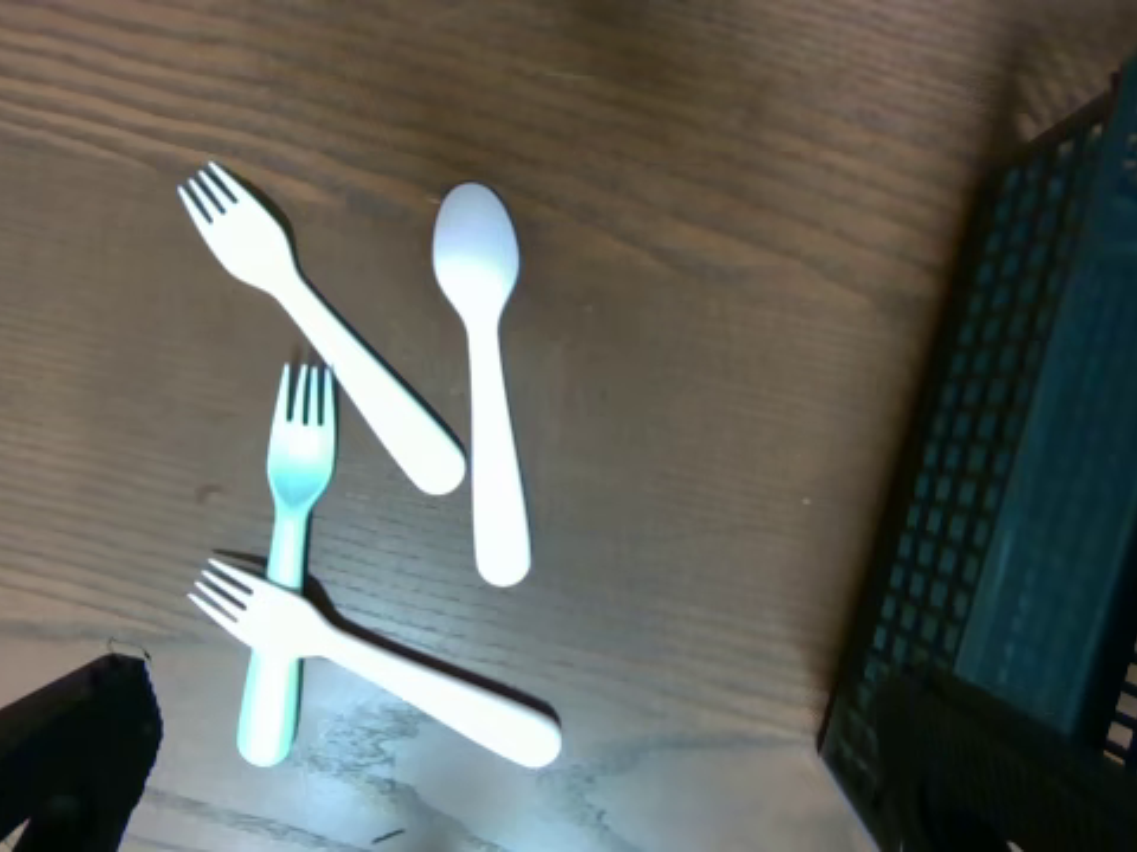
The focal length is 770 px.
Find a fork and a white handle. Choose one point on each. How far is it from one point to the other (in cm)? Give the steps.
Fork: pixel (257, 611), depth ≈ 30.2 cm
White handle: pixel (420, 446), depth ≈ 30.6 cm
Gap across the image ≈ 9.1 cm
Depth gap = 30.6 - 30.2 = 0.4 cm
Total distance = sqrt(gap across the image^2 + depth gap^2) = sqrt(9.1^2 + 0.4^2) = 9.1 cm
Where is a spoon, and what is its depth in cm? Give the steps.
Location: (474, 226)
Edges: (473, 183), (489, 580)
Size in pixels = sqrt((489 - 473)^2 + (580 - 183)^2) = 397 px
Physical size ≈ 15.9 cm
Depth = focal length * physical size / size in pixels = 770 * 15.9 / 397 = 30.8 cm
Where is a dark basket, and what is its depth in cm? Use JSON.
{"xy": [1062, 578], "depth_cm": 31.8}
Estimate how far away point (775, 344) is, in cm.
31.6
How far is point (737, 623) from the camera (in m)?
0.319
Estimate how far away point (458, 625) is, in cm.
31.4
